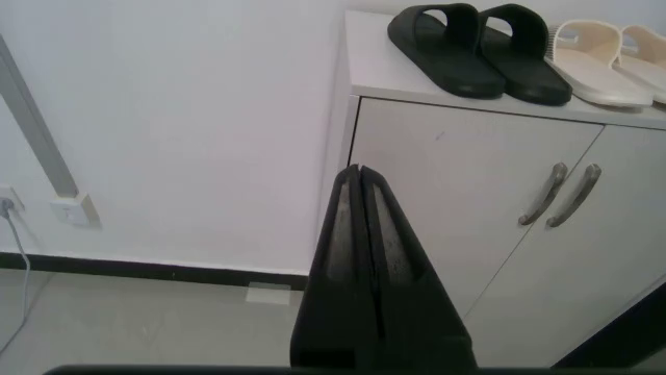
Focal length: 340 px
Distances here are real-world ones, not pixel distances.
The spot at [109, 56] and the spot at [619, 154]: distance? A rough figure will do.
Looks like 65 cm.
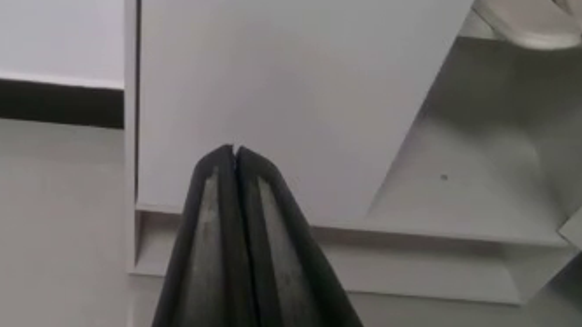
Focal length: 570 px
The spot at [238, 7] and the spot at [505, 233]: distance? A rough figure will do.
Looks like 37 cm.
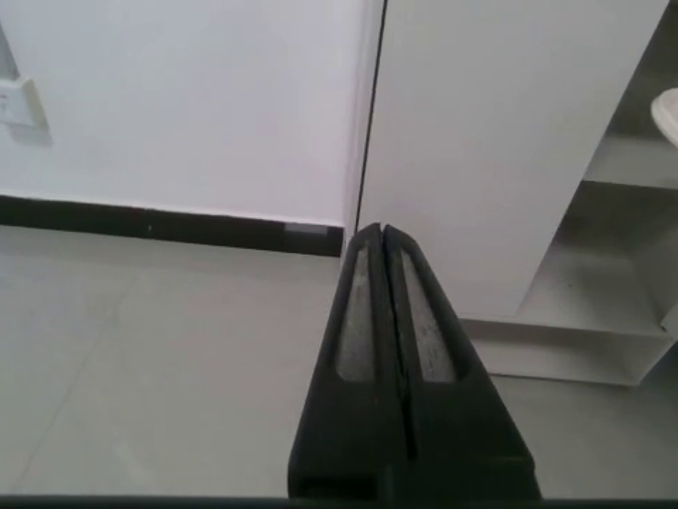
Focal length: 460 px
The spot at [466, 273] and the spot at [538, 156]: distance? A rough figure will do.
Looks like 16 cm.
